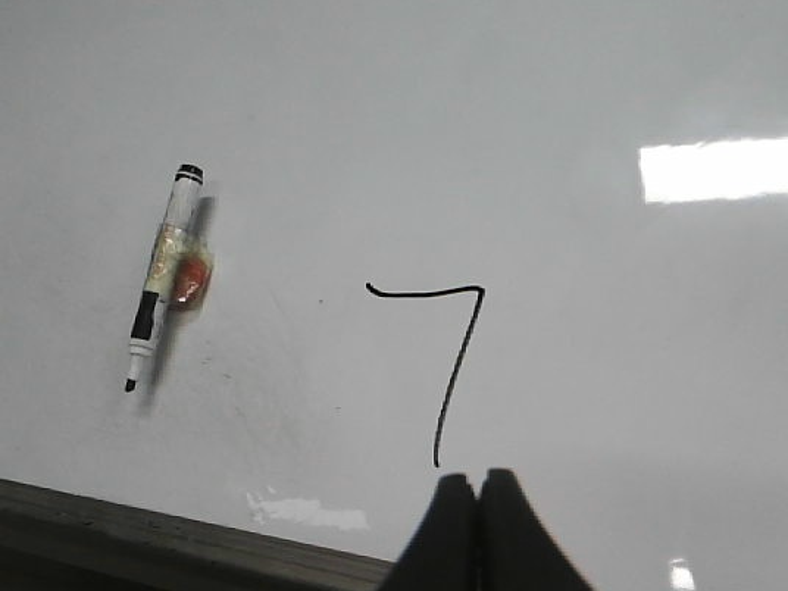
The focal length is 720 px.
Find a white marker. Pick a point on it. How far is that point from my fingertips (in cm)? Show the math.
Where the fingertips would meet: at (480, 527), depth: about 11.7 cm
White marker: at (187, 184), depth: about 42.5 cm
Forward = object depth - fingertip depth = 42.5 - 11.7 = 30.8 cm
Right of the fingertips: about -17.0 cm
Down from the fingertips: about -11.8 cm
Straight-line distance = sqrt(forward^2 + right^2 + down^2) = sqrt(30.8^2 + (-17.0)^2 + (-11.8)^2) = 37.1 cm
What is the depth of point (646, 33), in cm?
36.6
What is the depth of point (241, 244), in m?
0.431
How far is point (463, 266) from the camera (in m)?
0.372
